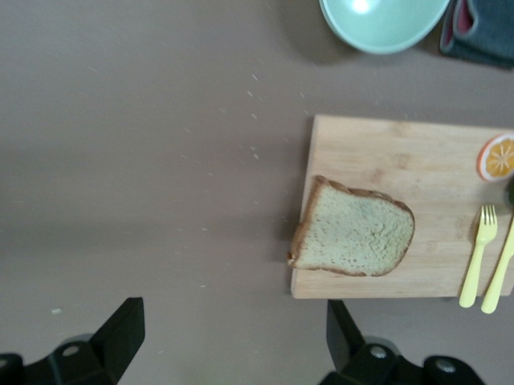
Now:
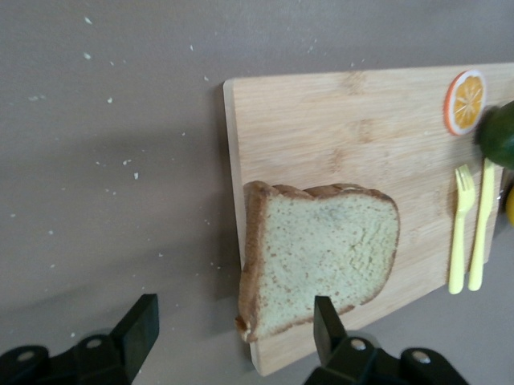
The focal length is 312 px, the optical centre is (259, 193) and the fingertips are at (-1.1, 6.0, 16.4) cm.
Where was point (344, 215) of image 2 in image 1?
[371, 211]
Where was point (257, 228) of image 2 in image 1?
[312, 201]
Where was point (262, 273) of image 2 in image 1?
[308, 228]
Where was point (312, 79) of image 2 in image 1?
[369, 122]
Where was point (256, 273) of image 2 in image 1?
[305, 227]
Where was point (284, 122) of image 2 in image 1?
[345, 145]
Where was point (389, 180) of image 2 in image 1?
[416, 199]
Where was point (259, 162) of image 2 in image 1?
[324, 165]
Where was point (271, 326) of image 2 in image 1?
[306, 263]
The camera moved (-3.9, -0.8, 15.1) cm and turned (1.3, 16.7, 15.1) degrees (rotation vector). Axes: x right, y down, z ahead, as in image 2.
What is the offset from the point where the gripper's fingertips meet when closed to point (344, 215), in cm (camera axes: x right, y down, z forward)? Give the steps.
Same point in image 1: (371, 211)
Lens distortion: small
Without the rotation = (371, 211) rotated by (-1.3, -16.7, -15.1) degrees = (278, 200)
Parallax in x = 278 - 344 = -66 px
Pixels from centre = 278 - 259 = 19 px
Depth = (focal length · move right - pixels from centre · move ahead) / parallax = (312 · (-3.9) - 19 · 15.1) / (-66) = (-1216.8 - 286.9) / (-66) = -1503.7 / (-66) = 22.8 cm
Right of the camera = (x - centre x) · depth / focal length = (344 - 259) · 22.8 / 312 = 6.2 cm
Down from the camera = (y - centre y) · depth / focal length = (215 - 193) · 22.8 / 312 = 1.6 cm
Offset = (right, down, depth) - fingertips = (6.2, 1.6, 22.8) - (-1.1, 6.0, 16.4) = (7.3, -4.4, 6.4) cm
Between the fingers? no
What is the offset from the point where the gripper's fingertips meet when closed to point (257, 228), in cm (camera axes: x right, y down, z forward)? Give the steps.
Same point in image 1: (312, 201)
Lens distortion: small
Without the rotation = (312, 201) rotated by (-1.3, -16.7, -15.1) degrees = (223, 206)
Parallax in x = 223 - 257 = -34 px
Pixels from centre = 223 - 259 = -36 px
Depth = (focal length · move right - pixels from centre · move ahead) / parallax = (312 · (-3.9) - (-36) · 15.1) / (-34) = (-1216.8 - (-543.6)) / (-34) = -673.2 / (-34) = 19.8 cm
Right of the camera = (x - centre x) · depth / focal length = (257 - 259) · 19.8 / 312 = -0.1 cm
Down from the camera = (y - centre y) · depth / focal length = (228 - 193) · 19.8 / 312 = 2.2 cm
Offset = (right, down, depth) - fingertips = (-0.1, 2.2, 19.8) - (-1.1, 6.0, 16.4) = (1.0, -3.8, 3.4) cm
Between the fingers? no
